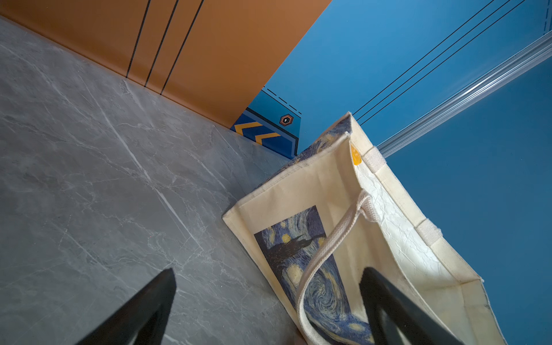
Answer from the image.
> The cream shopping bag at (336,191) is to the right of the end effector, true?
Yes
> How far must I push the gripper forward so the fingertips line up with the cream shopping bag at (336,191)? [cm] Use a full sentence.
Depth-wise, along the approach, the cream shopping bag at (336,191) lies in front of the fingers by 15.7 centimeters.
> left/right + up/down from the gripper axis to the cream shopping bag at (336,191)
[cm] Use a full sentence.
Aligning the claw with the cream shopping bag at (336,191) in gripper coordinates takes 8.9 centimeters right and 5.3 centimeters down.
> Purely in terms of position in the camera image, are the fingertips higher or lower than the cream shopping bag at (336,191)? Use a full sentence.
In the camera image, the fingertips appear lower than the cream shopping bag at (336,191).
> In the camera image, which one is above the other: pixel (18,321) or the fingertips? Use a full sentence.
The fingertips appear above pixel (18,321) in the camera image.
